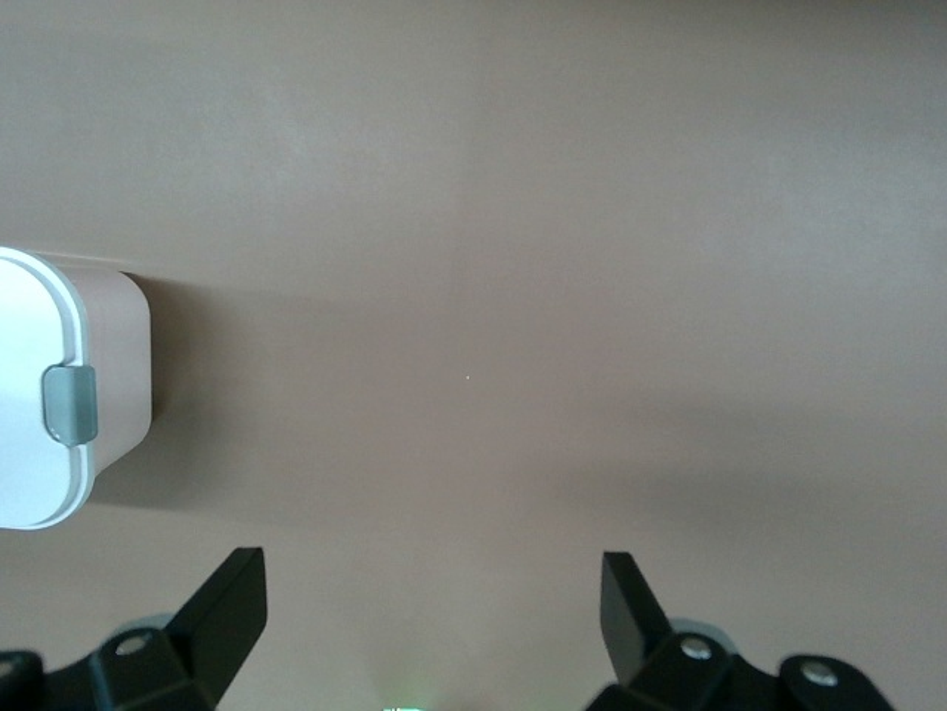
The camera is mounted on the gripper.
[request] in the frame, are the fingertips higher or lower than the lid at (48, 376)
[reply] Lower
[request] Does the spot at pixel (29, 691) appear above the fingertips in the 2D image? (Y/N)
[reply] N
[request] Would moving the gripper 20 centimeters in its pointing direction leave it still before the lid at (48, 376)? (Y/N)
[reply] Y
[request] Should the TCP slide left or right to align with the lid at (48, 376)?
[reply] Left
